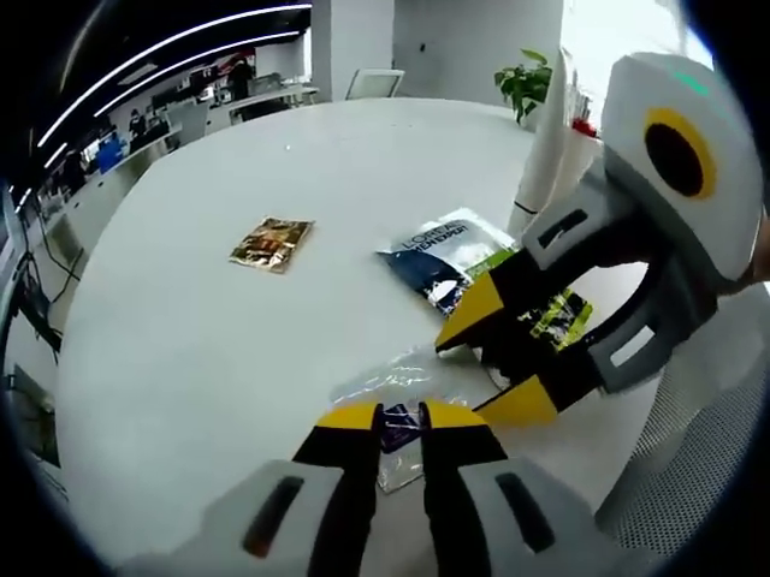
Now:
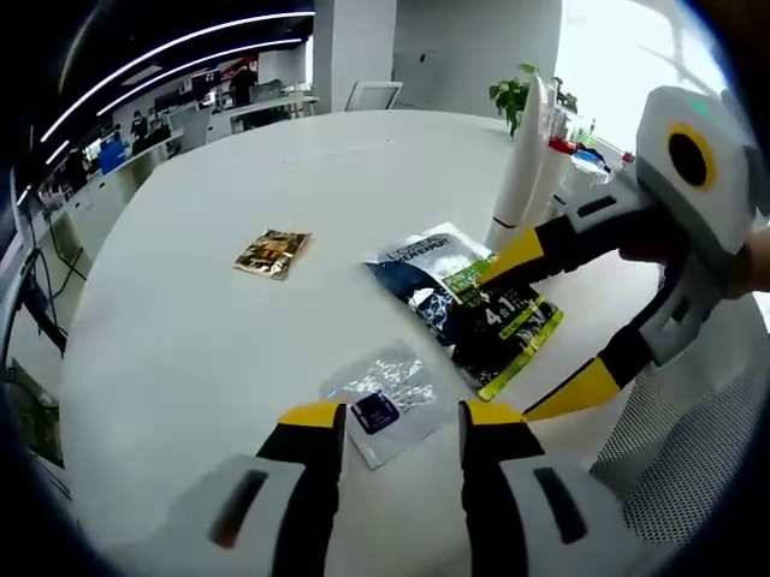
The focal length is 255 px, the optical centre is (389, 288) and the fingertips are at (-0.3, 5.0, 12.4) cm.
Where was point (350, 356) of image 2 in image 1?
[365, 357]
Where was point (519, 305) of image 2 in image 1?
[547, 299]
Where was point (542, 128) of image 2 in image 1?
[567, 112]
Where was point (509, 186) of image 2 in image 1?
[533, 171]
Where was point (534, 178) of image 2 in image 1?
[558, 162]
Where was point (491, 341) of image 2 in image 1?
[522, 341]
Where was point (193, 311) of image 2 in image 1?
[187, 312]
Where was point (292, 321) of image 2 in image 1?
[296, 320]
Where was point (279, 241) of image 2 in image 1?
[279, 230]
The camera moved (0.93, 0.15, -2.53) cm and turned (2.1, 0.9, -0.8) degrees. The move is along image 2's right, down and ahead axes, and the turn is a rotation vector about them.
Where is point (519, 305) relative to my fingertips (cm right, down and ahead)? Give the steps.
Match in image 1: (547, 299)
Lens distortion: too large to triangulate
Estimated depth ≈ 20.0 cm
Right of the camera ≈ 11.2 cm
Down from the camera ≈ 1.6 cm
Offset = (right, down, depth) - fingertips = (11.2, 1.6, 20.0) - (-0.3, 5.0, 12.4) = (11.5, -3.4, 7.6) cm
Would closing now pinch that exact spot? no
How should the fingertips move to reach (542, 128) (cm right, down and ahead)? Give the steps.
Match in image 1: (567, 112)
Lens distortion: too large to triangulate
Estimated depth ≈ 15.5 cm
Right of the camera ≈ 12.9 cm
Down from the camera ≈ -13.6 cm
Offset = (right, down, depth) - fingertips = (12.9, -13.6, 15.5) - (-0.3, 5.0, 12.4) = (13.2, -18.6, 3.1) cm
Would closing now pinch that exact spot? no
